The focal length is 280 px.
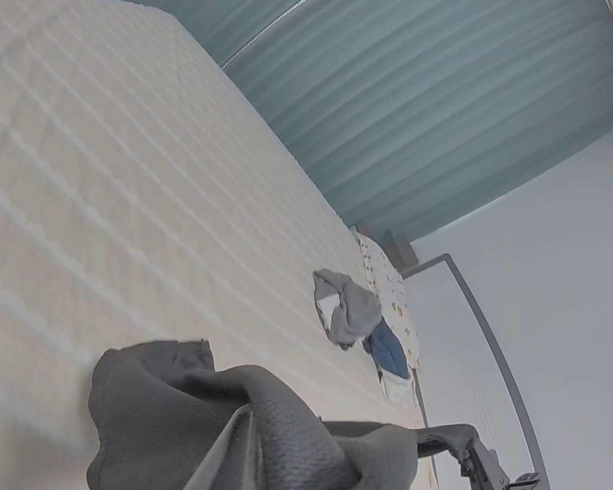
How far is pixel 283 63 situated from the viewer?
1.380 meters

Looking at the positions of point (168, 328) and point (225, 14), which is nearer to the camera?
point (168, 328)

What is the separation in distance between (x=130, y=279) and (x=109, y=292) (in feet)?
0.117

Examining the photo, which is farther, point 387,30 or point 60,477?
point 387,30

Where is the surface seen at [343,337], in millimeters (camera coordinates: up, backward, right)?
(-232, -691, 98)

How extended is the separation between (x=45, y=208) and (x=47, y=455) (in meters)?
0.251

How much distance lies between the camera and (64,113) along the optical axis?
0.979ft

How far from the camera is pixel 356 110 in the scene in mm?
1540

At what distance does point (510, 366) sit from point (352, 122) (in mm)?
1491

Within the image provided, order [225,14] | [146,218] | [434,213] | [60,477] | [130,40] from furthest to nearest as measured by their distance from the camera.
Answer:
[434,213] → [225,14] → [130,40] → [146,218] → [60,477]

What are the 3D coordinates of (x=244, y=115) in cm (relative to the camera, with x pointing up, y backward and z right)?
(51.1, -103.4, -23.3)

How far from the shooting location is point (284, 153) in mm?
1276

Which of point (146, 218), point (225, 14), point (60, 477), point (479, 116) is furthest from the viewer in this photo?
point (479, 116)

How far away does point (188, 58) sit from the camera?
2.789 ft

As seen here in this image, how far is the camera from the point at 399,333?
47.77 inches

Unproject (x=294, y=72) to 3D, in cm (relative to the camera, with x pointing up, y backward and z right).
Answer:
(94.3, -141.4, -4.3)

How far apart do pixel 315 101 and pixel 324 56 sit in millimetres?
249

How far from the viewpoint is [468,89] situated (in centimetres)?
144.5

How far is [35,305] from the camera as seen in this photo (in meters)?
0.182

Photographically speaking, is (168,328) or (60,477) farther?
(168,328)

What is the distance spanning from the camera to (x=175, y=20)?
3.191ft

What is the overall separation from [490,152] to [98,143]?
2072 mm

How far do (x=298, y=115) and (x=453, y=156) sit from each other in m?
1.005
